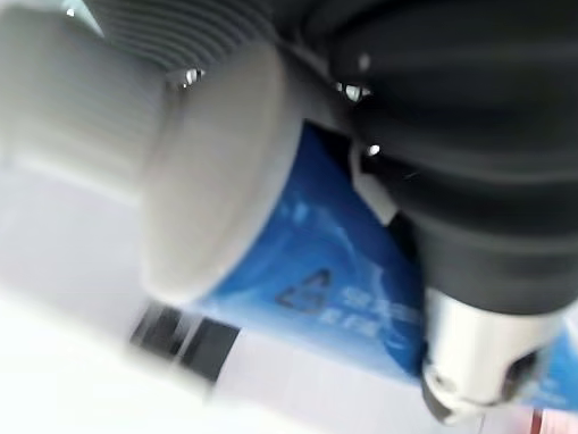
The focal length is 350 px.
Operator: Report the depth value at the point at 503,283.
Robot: Its depth is about 9.4 cm.
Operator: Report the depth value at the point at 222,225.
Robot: Its depth is about 9.0 cm.
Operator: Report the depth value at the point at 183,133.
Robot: Its depth is about 9.4 cm.
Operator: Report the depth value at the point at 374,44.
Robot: Its depth is about 7.0 cm.
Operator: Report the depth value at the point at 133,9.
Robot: Its depth is about 14.1 cm.
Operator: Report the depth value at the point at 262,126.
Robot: Its depth is about 8.9 cm.
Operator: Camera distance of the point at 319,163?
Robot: Roughly 9.6 cm from the viewpoint.
